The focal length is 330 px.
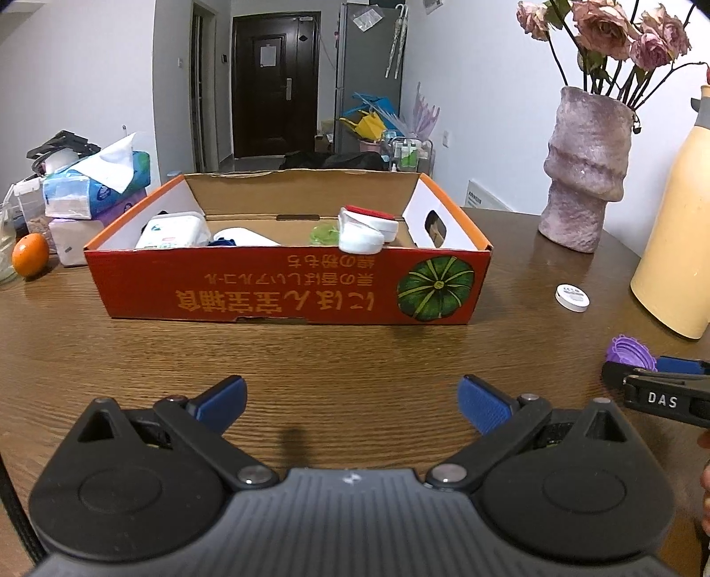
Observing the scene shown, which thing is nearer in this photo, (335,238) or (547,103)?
(335,238)

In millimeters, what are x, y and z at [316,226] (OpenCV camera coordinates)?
(-48, -88, 418)

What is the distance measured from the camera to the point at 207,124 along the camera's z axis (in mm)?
3194

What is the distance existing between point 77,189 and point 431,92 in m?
2.034

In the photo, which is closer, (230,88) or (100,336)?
(100,336)

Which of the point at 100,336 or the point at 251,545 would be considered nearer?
the point at 251,545

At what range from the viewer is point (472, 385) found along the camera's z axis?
0.120 meters

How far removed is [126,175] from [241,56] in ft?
14.635

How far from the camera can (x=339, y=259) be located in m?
0.220

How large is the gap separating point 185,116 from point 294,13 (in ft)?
7.164

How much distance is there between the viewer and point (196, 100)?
281.3 centimetres

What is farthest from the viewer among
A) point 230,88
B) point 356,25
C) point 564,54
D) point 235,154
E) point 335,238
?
point 235,154

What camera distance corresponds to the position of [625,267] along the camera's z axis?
39.6cm

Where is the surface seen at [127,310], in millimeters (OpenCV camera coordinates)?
(-196, 13, 239)

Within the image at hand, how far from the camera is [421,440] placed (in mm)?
176

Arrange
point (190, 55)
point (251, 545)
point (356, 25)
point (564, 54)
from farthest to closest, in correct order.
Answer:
1. point (190, 55)
2. point (356, 25)
3. point (564, 54)
4. point (251, 545)

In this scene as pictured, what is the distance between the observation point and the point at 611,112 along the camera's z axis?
28.8 cm

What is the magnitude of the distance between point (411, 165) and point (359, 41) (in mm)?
1483

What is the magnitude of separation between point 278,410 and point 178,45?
129.36 inches

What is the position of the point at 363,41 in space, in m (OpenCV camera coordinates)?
(0.076, -2.115, 2.170)

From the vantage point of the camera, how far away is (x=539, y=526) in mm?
40

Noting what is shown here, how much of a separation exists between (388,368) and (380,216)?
141mm

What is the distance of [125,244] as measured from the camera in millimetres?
257
